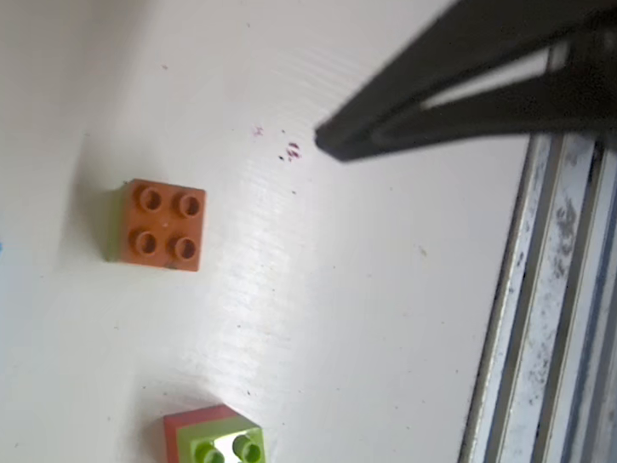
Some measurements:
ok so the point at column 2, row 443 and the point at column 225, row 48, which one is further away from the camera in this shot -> The point at column 225, row 48, by depth.
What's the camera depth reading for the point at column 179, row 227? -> The depth is 23.9 centimetres.
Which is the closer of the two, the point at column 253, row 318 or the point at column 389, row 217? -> the point at column 253, row 318
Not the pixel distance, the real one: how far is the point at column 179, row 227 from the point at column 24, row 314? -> Roughly 7.6 centimetres.
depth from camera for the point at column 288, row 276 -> Approximately 28.7 centimetres.
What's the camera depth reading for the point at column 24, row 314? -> Close to 22.2 centimetres.
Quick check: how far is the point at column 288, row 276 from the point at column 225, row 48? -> Looks like 10.7 centimetres.
